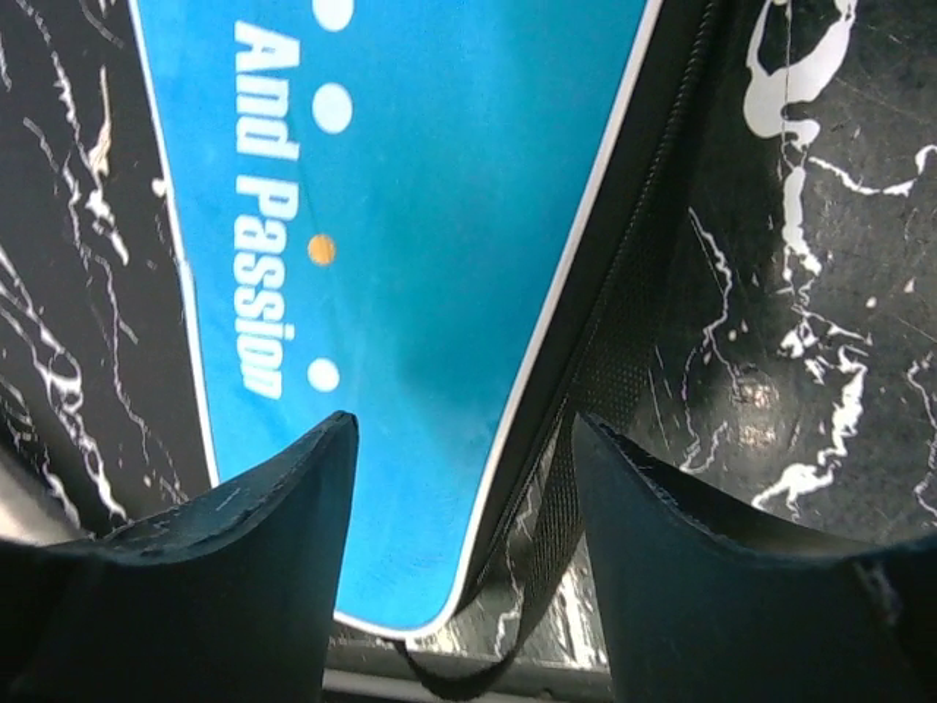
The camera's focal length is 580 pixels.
How much lateral travel brings the tool tip in line with the blue cover at pixel (425,135), in millimetres?
-> left 10 mm
Forward gap along the gripper's pointing direction between gripper tips and the blue cover at pixel (425,135)?
(1) 52 mm
(2) 28 mm
-> 1
